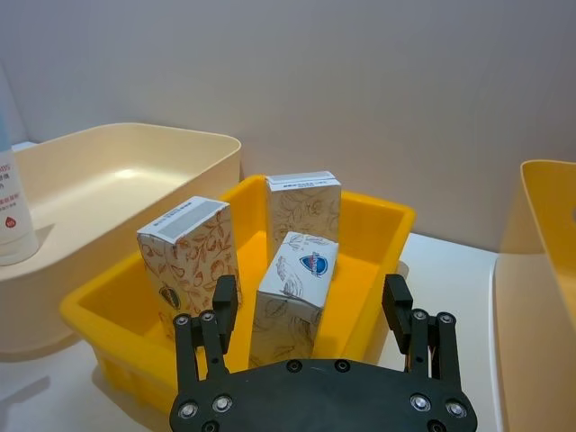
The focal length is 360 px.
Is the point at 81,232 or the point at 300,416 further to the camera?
the point at 81,232

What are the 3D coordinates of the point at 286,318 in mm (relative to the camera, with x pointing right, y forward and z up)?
(-2, 182, -53)

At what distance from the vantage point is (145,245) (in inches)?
9.21

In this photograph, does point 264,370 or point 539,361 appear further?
point 539,361

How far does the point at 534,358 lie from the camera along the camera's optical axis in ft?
0.630

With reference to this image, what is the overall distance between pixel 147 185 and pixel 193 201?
0.297 m

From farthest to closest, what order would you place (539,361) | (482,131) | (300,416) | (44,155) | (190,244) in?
1. (44,155)
2. (482,131)
3. (190,244)
4. (539,361)
5. (300,416)

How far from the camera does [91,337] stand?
0.195 m

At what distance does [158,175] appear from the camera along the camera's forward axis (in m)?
0.552

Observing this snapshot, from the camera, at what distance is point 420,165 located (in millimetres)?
395

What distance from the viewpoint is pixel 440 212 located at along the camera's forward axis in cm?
41.0

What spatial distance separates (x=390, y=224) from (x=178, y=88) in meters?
0.352

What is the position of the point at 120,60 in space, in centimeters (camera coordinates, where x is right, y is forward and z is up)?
(-25.3, 52.3, 23.2)

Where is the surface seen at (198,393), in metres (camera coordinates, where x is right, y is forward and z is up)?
(-0.028, 0.109, -0.055)

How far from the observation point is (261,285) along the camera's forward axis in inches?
7.19

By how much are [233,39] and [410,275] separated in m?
0.342

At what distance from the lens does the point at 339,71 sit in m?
0.387

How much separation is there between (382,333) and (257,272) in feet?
0.437

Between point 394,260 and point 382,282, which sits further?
point 394,260

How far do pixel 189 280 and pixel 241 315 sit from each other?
0.278 feet

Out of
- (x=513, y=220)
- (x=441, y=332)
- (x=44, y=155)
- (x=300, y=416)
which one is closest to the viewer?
(x=300, y=416)

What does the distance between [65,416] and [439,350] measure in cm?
23.8

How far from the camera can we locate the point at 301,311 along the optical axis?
0.178 metres
